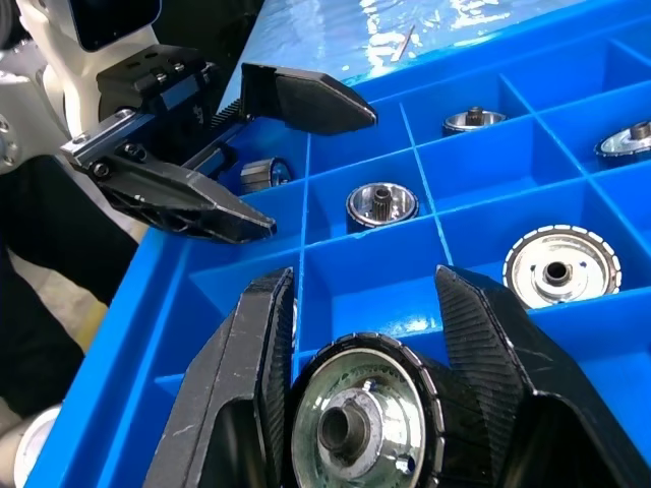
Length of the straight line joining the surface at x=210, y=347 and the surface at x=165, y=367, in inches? ~3.3 inches
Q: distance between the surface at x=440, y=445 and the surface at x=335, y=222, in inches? ~5.8 inches
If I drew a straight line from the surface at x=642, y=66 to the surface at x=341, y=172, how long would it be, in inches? ~5.7 inches
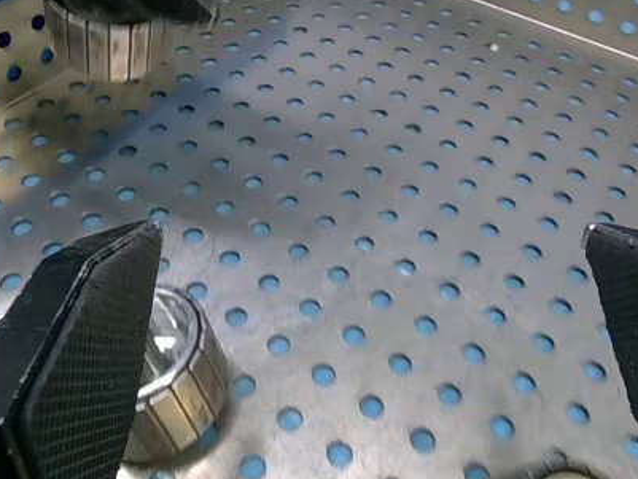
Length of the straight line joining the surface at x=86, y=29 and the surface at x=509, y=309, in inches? ~5.8 inches
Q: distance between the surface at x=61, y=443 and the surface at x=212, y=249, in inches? ~5.2 inches
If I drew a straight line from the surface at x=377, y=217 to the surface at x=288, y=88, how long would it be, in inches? ~3.0 inches
